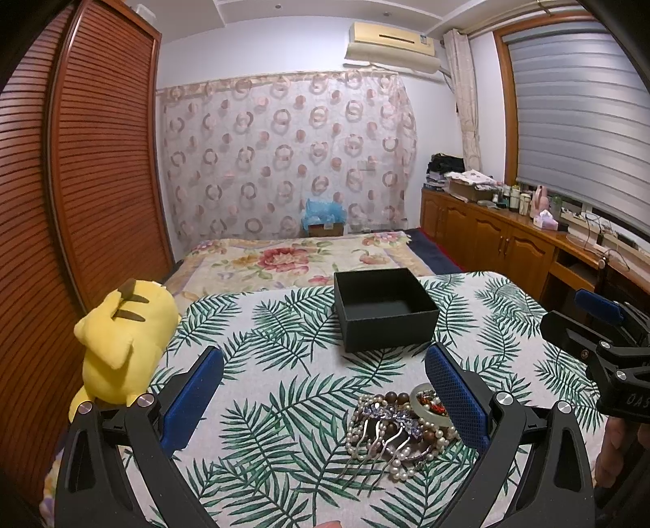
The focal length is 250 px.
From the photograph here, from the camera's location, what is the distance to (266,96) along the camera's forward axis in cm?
168.0

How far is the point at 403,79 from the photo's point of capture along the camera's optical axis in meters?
1.720

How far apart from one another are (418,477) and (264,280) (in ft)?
3.344

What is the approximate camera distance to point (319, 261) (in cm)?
127.4

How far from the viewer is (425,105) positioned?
1.844m

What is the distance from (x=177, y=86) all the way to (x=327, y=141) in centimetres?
151.9

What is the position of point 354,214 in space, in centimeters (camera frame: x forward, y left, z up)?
(225.3, -27.7, 57.1)

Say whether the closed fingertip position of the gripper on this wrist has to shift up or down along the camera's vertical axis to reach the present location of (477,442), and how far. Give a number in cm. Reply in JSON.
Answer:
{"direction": "down", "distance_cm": 1.8}

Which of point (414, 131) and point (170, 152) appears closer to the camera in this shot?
point (170, 152)

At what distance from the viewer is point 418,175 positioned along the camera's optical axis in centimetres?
216.7

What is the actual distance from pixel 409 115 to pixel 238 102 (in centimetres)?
153.6

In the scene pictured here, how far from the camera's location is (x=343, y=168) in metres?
2.078

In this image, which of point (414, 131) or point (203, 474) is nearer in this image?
point (203, 474)

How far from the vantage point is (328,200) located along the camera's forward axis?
7.172 feet

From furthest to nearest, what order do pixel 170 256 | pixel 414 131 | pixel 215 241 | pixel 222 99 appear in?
1. pixel 414 131
2. pixel 222 99
3. pixel 215 241
4. pixel 170 256

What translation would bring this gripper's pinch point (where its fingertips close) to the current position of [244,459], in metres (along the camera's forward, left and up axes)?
(0.056, 0.078, -0.143)

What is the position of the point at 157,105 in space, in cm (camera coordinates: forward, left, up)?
(148.0, 151.7, 155.5)

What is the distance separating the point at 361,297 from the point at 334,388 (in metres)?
0.182

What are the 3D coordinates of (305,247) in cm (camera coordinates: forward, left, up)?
(143.0, 11.2, 16.9)

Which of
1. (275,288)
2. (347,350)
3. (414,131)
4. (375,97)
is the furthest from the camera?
(414,131)

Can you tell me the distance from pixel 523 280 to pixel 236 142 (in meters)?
2.365

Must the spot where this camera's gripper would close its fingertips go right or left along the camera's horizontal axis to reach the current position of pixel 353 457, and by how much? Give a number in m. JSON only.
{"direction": "right", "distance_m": 0.027}

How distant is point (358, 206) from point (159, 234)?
168.4cm

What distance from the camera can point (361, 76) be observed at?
1.680m

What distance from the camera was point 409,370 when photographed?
287mm

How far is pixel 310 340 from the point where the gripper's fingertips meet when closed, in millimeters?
225

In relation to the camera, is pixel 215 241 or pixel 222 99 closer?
pixel 215 241
